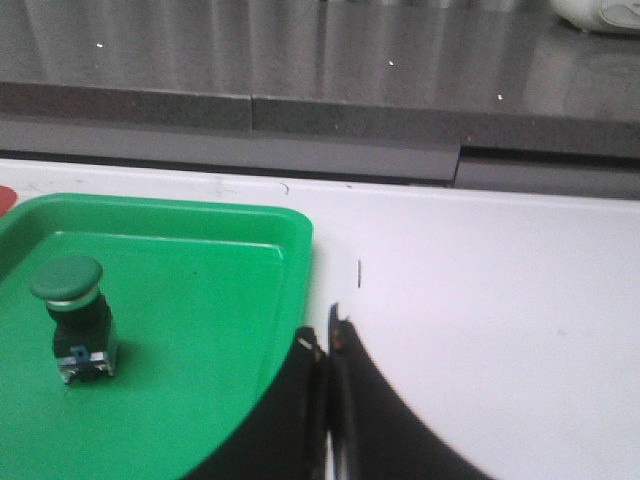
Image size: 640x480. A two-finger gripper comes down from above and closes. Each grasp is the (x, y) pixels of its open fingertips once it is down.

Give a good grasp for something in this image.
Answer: [[20, 331], [129, 298]]

